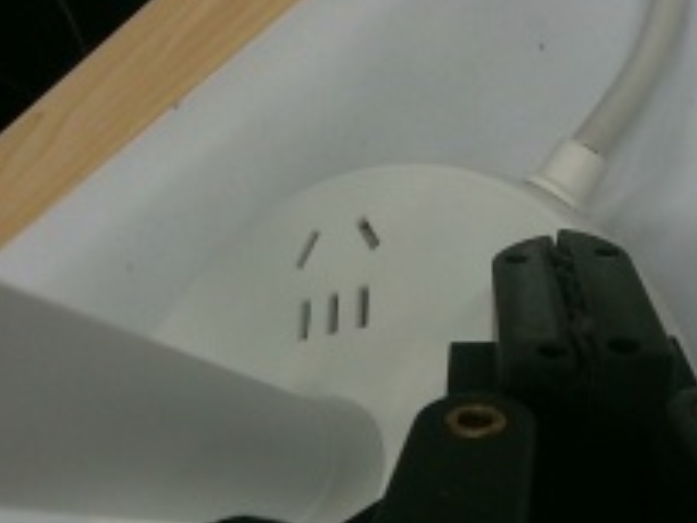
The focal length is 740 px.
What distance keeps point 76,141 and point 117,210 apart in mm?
81

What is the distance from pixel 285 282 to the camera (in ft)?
0.49

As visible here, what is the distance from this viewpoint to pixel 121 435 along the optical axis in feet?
0.28

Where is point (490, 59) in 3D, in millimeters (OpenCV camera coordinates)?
(35, -49, 180)

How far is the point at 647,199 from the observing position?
141 mm

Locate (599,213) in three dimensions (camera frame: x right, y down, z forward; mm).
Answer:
(51, -10, 146)

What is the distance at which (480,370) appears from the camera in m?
0.09

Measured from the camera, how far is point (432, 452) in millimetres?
67

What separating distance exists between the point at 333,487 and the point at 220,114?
0.15 metres

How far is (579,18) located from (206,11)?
173 millimetres

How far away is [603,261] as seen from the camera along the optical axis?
0.311ft

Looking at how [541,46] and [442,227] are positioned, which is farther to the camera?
[541,46]

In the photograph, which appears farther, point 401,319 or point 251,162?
point 251,162

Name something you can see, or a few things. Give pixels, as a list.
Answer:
- white cable [664,25]

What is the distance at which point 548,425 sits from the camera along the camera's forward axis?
0.243ft

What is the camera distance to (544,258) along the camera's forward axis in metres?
0.10

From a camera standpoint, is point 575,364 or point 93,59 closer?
point 575,364

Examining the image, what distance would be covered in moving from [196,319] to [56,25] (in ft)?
4.66
